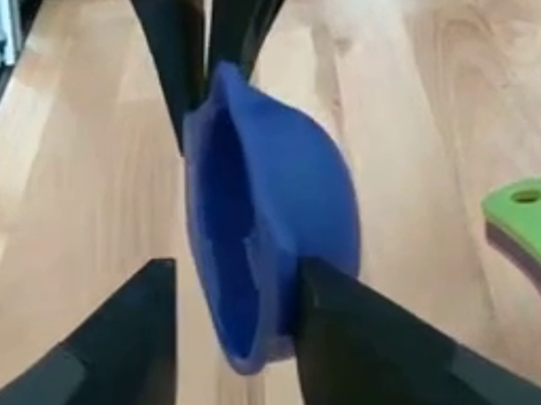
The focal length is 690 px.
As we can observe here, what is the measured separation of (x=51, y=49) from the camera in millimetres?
488

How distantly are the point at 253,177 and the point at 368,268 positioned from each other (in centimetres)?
19.6

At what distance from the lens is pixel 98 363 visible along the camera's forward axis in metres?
0.068

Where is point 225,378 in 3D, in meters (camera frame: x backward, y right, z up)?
(-0.282, -0.019, -0.071)

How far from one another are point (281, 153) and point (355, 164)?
0.232 metres

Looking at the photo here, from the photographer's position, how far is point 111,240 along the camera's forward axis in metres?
0.344

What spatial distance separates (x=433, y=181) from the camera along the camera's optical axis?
0.341 meters

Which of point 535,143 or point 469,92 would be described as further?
point 469,92

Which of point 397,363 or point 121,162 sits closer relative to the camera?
point 397,363

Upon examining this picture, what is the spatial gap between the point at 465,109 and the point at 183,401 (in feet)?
0.689

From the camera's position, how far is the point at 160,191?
364mm

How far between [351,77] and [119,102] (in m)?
0.143

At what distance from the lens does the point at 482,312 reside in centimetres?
28.8

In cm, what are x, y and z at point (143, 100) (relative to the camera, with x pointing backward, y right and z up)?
(-42.4, -8.1, 6.4)

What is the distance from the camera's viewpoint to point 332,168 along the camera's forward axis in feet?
0.431

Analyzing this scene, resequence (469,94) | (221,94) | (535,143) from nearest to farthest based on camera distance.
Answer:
1. (221,94)
2. (535,143)
3. (469,94)

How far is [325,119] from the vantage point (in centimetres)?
38.4

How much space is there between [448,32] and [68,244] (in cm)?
25.3

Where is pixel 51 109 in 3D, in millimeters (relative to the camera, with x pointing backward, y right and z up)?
(-435, -145, 62)

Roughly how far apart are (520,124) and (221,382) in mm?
198

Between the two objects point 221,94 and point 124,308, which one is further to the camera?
point 221,94

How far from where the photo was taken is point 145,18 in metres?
0.210

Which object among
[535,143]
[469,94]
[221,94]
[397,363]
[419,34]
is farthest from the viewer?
[419,34]
